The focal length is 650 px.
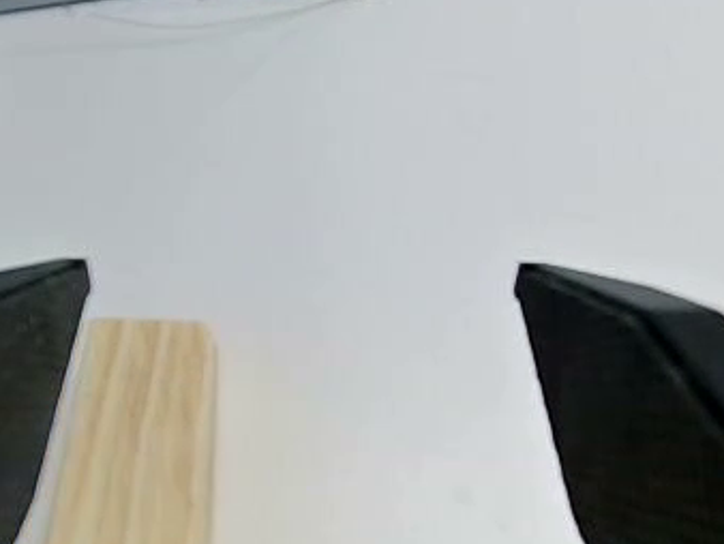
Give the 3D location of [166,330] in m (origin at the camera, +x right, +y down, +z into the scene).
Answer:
(-0.057, 0.017, 0.183)

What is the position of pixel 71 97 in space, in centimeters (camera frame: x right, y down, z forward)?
(-14.3, -8.6, 30.5)

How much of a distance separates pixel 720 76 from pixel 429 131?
13.3cm

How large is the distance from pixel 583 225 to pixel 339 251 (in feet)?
0.285

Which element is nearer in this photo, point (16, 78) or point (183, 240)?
point (183, 240)

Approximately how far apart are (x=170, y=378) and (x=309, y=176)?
0.381 feet

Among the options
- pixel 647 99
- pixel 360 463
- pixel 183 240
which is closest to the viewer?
pixel 360 463

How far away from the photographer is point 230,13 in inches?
14.35

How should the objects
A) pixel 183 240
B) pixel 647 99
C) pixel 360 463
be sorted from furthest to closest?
pixel 647 99, pixel 183 240, pixel 360 463

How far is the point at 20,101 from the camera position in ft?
0.996

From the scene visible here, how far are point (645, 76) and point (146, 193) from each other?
0.743 ft

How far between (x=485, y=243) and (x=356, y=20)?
0.179m

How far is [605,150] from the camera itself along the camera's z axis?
0.271 metres

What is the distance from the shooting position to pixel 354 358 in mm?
201

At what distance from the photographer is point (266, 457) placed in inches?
7.05

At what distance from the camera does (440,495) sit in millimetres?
172

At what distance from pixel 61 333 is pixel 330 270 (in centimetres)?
14.3

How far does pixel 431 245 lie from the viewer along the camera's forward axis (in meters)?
0.235

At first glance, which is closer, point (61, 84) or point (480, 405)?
point (480, 405)

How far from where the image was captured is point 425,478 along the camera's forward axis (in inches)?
6.91

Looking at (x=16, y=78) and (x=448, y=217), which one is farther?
(x=16, y=78)

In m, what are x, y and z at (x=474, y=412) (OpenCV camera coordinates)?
(0.031, 0.040, 0.190)

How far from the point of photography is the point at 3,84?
314 mm
